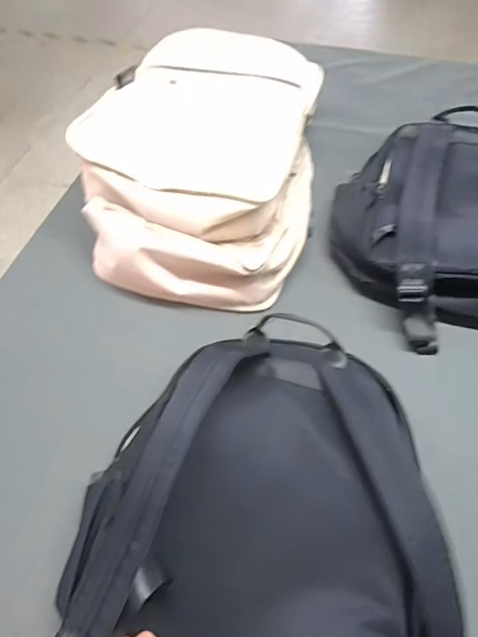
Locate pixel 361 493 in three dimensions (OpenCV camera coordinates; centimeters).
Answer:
(11.2, 16.0, 40.3)

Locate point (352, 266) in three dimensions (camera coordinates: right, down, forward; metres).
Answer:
(0.162, -0.074, 0.628)

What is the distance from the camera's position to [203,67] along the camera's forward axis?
715mm

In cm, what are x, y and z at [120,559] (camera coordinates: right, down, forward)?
(-9.5, 19.3, 35.3)

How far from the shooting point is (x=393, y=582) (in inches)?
14.49

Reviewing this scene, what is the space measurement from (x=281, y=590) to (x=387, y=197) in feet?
1.739

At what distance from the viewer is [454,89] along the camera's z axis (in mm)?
889

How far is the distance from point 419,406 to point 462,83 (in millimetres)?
701

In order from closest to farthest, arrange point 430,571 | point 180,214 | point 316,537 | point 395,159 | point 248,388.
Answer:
point 430,571, point 316,537, point 248,388, point 180,214, point 395,159

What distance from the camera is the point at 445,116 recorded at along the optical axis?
2.548 ft

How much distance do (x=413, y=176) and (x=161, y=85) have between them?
0.409 meters

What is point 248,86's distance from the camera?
69.7 cm

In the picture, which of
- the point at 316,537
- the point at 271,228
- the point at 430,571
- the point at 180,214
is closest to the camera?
the point at 430,571

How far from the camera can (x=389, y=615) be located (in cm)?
35.8

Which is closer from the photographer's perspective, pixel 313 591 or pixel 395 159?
pixel 313 591

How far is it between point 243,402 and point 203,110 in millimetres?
447

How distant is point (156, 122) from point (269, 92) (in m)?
0.194

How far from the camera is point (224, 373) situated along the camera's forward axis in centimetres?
43.8

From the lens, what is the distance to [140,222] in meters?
0.593

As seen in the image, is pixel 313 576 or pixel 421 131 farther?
pixel 421 131

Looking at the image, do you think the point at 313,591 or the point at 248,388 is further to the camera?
the point at 248,388

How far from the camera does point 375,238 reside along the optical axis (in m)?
0.591

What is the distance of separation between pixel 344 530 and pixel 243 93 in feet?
2.043
